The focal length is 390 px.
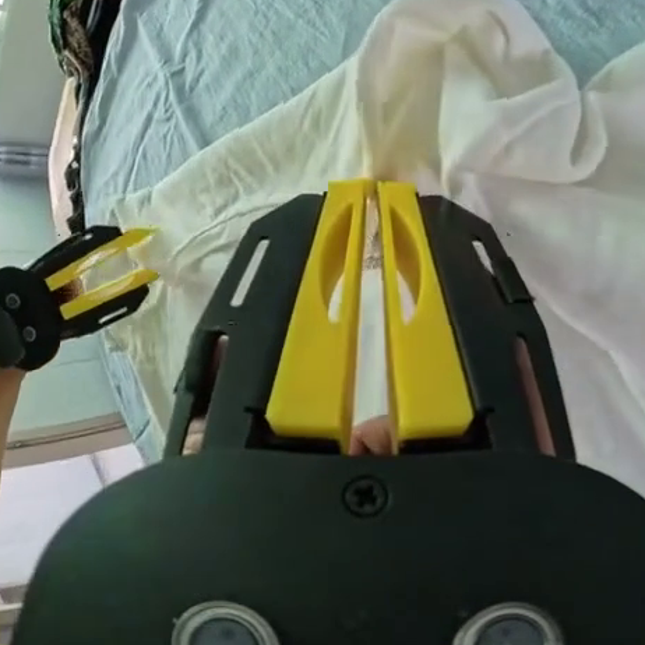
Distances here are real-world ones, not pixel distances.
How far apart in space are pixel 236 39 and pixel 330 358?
408 millimetres

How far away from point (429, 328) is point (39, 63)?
3895 mm

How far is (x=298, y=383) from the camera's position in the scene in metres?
0.073

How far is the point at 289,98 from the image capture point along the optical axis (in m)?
0.295

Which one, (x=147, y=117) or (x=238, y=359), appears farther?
(x=147, y=117)

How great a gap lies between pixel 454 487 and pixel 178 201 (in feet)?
1.504

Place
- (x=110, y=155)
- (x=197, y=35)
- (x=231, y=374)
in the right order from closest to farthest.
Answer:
(x=231, y=374) → (x=197, y=35) → (x=110, y=155)

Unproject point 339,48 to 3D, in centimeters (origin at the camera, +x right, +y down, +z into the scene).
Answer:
(0.9, -20.7, 24.8)

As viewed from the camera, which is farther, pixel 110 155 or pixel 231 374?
pixel 110 155

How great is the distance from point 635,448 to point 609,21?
0.235 m

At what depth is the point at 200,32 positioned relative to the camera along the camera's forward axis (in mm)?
384

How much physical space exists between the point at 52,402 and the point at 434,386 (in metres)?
2.929

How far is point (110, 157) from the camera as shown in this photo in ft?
2.106

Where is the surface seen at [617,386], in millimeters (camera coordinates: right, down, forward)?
(152, 44, 174)

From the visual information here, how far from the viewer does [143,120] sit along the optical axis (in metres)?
0.519

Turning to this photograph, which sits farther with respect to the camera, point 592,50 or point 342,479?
point 592,50

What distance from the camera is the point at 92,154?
730 millimetres

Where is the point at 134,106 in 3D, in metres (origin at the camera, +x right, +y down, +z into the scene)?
(-0.327, -0.332, 0.543)

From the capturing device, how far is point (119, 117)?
0.599 metres

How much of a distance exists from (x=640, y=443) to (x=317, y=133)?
295 mm

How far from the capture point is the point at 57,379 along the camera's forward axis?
7.915 feet

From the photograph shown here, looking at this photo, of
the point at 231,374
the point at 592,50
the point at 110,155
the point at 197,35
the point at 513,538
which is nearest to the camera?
the point at 513,538

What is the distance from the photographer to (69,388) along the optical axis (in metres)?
2.429
